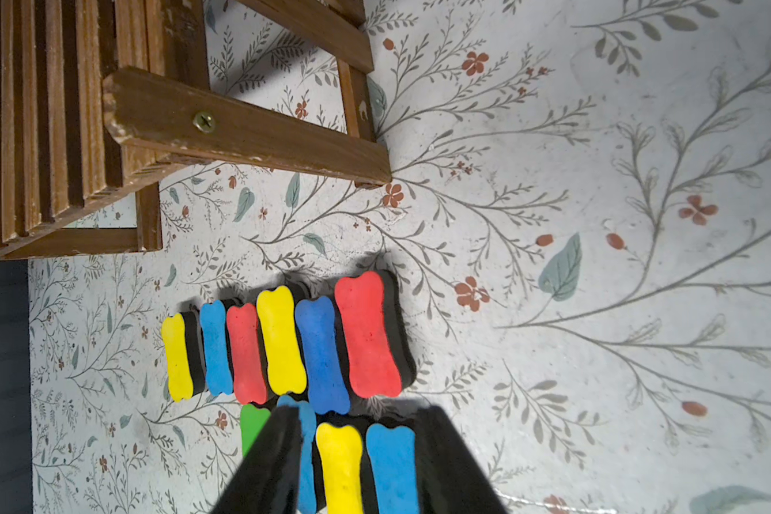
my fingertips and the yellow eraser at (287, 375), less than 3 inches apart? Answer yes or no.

no

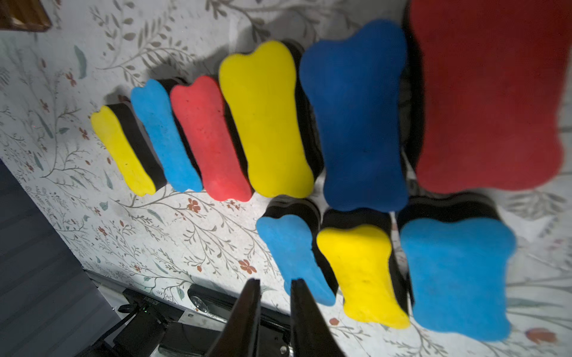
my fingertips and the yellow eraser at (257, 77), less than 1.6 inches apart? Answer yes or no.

no

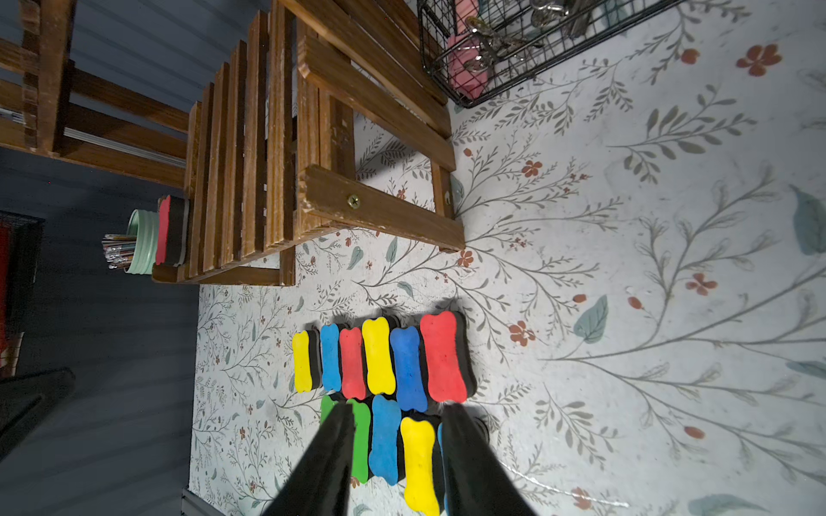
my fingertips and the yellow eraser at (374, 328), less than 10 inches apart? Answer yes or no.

yes

